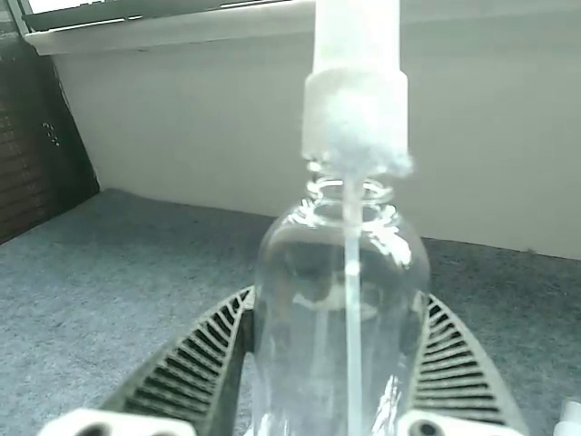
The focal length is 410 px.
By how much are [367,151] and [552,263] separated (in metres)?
0.428

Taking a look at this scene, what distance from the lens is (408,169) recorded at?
0.473 meters

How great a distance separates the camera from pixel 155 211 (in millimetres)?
669

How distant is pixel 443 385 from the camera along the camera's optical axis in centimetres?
8.6

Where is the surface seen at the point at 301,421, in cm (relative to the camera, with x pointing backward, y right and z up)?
(-10.8, 0.0, -5.3)

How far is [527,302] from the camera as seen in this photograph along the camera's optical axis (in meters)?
0.384

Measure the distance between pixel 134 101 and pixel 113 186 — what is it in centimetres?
20.3

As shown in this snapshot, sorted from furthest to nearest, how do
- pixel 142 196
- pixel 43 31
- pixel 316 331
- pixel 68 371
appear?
pixel 142 196 → pixel 43 31 → pixel 68 371 → pixel 316 331

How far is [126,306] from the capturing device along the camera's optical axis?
459mm

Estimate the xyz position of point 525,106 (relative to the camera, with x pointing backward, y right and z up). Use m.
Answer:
(-0.386, 0.211, 0.105)

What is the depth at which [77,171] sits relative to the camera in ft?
2.405

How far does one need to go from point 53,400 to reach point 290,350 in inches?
13.95

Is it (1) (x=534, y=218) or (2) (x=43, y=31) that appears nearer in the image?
(1) (x=534, y=218)

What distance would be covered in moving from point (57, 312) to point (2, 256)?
219 millimetres

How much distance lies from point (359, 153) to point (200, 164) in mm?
571

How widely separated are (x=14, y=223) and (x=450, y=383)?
0.770 meters

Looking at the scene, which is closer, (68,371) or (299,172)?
(68,371)

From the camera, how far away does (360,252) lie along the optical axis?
90 millimetres

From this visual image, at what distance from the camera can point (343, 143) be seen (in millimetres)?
82

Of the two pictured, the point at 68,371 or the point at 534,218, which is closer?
the point at 68,371

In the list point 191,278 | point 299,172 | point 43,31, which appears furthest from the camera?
point 43,31

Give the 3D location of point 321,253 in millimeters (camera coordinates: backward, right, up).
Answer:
(-92, 5, -8)

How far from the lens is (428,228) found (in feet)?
1.628
